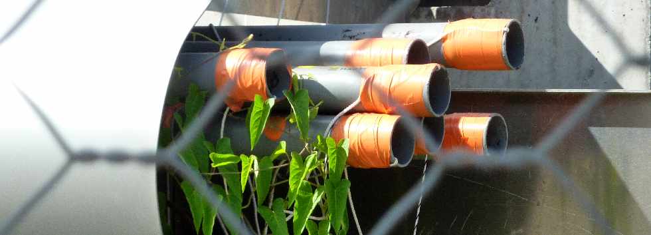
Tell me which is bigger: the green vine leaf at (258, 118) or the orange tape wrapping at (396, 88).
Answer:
the orange tape wrapping
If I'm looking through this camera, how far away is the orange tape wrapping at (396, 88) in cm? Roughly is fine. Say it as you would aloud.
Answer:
one hundred fifty-seven centimetres
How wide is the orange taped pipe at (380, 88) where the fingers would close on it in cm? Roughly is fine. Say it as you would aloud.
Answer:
five centimetres
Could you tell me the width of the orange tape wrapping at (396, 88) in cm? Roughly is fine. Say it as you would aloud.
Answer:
six centimetres
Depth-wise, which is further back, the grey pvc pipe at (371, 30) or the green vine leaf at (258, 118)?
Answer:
the grey pvc pipe
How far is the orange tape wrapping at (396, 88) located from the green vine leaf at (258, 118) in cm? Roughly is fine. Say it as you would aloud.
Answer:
sixteen centimetres
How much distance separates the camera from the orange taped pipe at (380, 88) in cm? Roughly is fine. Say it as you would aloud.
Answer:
one hundred fifty-eight centimetres
